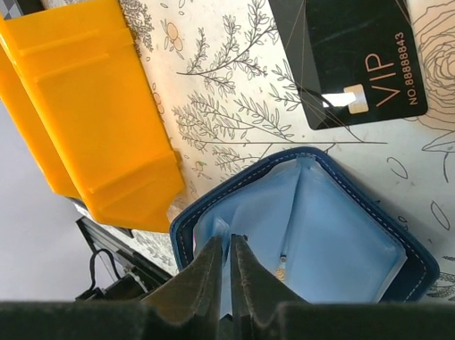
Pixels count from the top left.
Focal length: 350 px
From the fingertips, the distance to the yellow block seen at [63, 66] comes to 150 mm.
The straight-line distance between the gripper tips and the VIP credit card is 95 mm.
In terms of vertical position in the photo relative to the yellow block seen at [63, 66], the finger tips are further down.
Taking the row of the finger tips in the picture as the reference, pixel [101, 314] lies below it.
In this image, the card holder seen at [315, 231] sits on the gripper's right.
